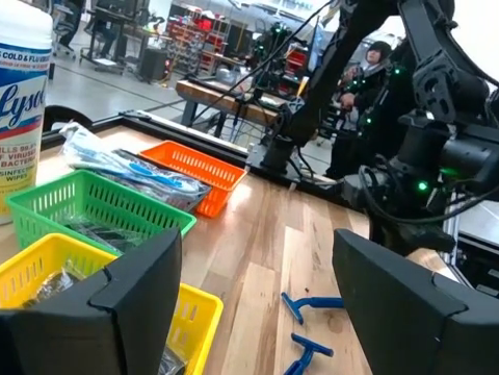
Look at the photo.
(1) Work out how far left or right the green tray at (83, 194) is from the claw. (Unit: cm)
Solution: left by 19 cm
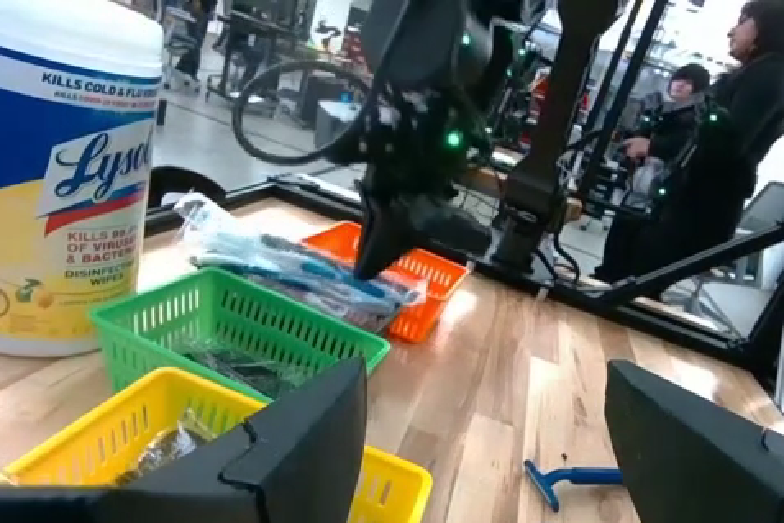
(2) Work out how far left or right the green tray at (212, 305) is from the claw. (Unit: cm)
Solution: left by 19 cm
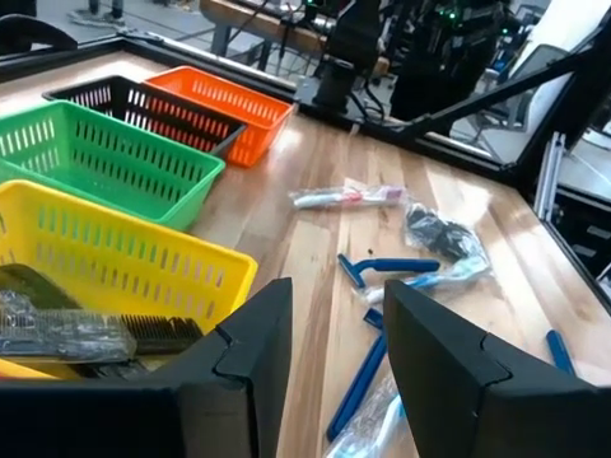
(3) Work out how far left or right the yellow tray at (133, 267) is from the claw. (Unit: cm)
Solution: left by 12 cm
